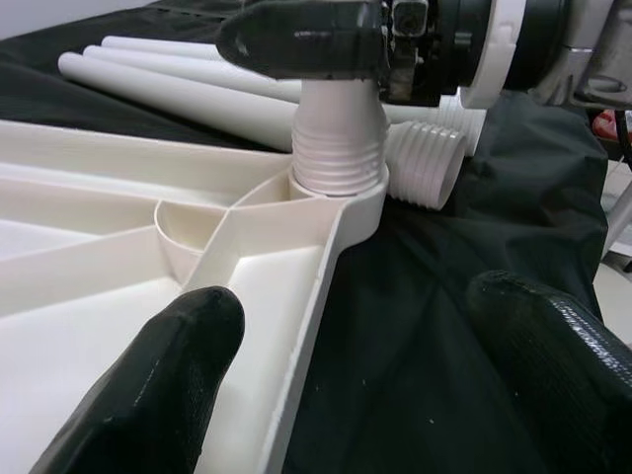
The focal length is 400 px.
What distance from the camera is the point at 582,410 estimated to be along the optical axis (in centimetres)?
6.3

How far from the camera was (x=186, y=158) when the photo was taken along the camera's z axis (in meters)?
0.23

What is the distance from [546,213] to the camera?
221mm

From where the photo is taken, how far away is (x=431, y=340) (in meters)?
0.17

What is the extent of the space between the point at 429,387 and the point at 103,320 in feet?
0.45

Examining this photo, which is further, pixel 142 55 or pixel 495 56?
pixel 142 55

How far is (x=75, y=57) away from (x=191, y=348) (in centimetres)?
38.9

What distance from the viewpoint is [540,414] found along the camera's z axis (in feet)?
0.24

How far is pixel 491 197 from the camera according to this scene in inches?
9.27

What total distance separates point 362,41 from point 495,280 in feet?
0.32

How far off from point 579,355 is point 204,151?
20.6 centimetres

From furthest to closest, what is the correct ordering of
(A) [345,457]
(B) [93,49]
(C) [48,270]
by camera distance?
(B) [93,49] → (C) [48,270] → (A) [345,457]

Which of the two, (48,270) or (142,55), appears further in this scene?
(142,55)

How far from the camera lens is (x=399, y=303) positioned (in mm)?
181

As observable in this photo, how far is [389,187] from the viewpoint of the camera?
23.7cm

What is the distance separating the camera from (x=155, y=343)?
6.9cm

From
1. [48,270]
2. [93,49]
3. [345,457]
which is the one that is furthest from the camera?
[93,49]

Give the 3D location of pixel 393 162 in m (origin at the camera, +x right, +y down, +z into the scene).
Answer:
(0.041, -0.043, 0.232)

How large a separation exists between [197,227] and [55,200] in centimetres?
8.1

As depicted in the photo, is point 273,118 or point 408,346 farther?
point 273,118

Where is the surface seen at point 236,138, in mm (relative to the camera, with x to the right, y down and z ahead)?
(-63, -72, 293)

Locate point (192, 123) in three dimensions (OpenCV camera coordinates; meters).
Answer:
(-0.101, -0.088, 0.309)

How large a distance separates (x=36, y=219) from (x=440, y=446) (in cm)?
23.0
